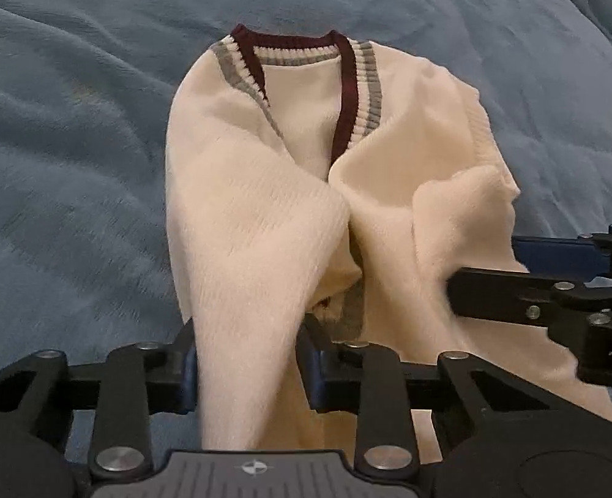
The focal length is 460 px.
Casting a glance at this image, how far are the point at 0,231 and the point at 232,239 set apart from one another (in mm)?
91

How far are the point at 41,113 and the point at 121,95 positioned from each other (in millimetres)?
44

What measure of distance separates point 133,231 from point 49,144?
56 mm

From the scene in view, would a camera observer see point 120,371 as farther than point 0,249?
No

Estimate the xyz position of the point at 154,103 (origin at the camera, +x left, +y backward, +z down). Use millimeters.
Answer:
(76, -211, -73)

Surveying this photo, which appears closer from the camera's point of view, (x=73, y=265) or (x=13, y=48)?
(x=73, y=265)

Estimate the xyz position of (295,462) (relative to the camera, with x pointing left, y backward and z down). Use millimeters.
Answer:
(1, -63, 32)

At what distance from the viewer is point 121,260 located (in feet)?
0.543

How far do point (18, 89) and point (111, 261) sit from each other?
0.098 m

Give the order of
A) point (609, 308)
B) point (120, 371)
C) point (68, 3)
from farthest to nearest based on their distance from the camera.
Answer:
point (68, 3)
point (609, 308)
point (120, 371)

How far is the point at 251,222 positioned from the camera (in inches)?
5.50

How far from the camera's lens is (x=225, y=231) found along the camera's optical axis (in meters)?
0.138

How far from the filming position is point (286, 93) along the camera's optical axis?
8.69 inches

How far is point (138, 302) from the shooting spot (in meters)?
0.161

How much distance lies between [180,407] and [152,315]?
78 mm

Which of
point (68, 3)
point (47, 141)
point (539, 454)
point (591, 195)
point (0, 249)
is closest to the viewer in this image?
point (539, 454)

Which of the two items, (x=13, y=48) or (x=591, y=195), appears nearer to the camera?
(x=13, y=48)

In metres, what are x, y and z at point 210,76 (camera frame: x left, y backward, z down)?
(0.041, -0.185, -0.075)

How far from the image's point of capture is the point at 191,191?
0.144m

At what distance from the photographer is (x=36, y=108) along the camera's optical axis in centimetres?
17.1

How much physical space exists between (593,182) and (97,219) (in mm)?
333

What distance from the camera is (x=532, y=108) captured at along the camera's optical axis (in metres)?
0.316

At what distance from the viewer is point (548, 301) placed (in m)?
0.137
